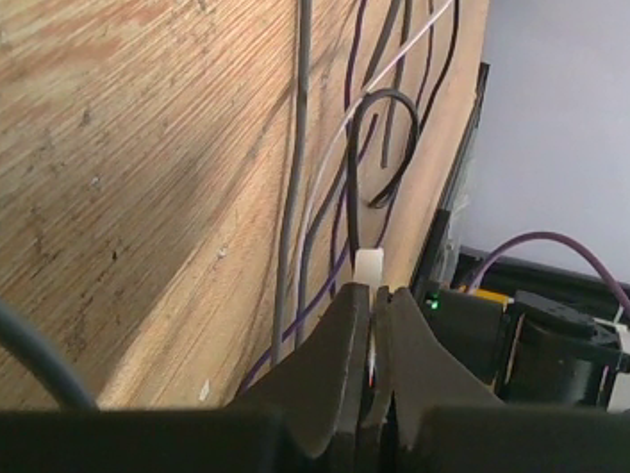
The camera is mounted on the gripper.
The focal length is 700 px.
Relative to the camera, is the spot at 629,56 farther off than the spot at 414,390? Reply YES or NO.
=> YES.
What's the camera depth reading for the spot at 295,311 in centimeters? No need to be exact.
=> 23
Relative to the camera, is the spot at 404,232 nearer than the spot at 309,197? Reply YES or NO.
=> NO.
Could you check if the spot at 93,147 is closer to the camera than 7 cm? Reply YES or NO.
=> NO.
